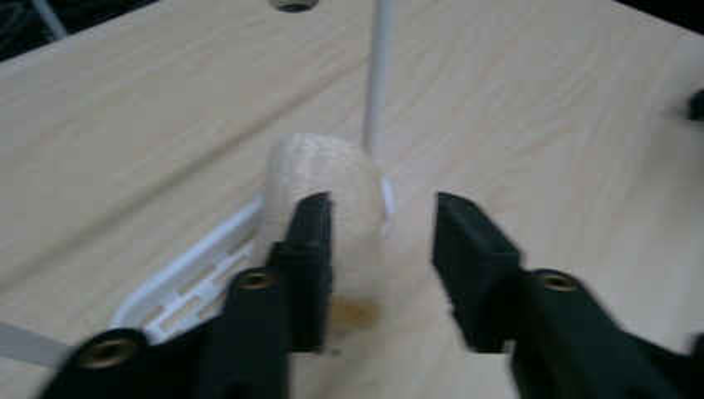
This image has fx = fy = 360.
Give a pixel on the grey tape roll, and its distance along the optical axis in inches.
not in the image
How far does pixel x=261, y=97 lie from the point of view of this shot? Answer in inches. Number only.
10.8
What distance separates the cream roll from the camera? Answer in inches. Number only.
5.8
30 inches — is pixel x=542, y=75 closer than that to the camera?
yep
